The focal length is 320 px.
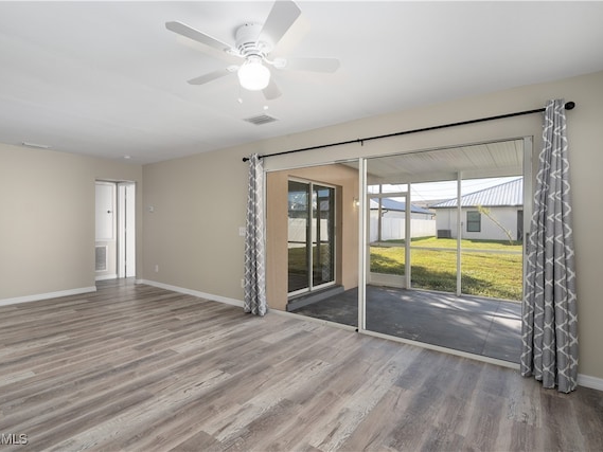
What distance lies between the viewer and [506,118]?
289 cm

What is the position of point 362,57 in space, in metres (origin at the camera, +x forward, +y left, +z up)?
(2.34, -0.44, 1.23)

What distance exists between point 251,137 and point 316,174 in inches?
54.9

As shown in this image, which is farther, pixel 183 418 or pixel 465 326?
pixel 465 326

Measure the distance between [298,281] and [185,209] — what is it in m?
2.37

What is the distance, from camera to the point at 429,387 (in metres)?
2.51

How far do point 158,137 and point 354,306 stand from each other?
376 centimetres

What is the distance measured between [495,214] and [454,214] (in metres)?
0.96

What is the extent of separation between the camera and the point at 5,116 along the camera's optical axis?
138 inches

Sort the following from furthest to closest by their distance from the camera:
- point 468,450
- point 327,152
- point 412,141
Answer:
point 327,152
point 412,141
point 468,450

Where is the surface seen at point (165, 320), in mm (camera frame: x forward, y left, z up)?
(4143, 1777, -1233)

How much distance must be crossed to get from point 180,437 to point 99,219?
6.42m

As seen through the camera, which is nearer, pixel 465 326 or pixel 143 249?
pixel 465 326

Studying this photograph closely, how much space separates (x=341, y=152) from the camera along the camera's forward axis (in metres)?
3.87

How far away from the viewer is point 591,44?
219 cm

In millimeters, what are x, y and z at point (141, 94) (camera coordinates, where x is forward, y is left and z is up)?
(2966, 1503, 1232)

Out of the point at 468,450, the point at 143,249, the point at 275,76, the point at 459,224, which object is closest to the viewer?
the point at 468,450

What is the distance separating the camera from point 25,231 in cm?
500

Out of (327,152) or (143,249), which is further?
(143,249)

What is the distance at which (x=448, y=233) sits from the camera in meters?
5.55

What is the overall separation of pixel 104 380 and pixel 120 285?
4.36 metres

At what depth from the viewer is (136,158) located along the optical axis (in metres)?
5.84

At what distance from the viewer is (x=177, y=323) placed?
13.2ft
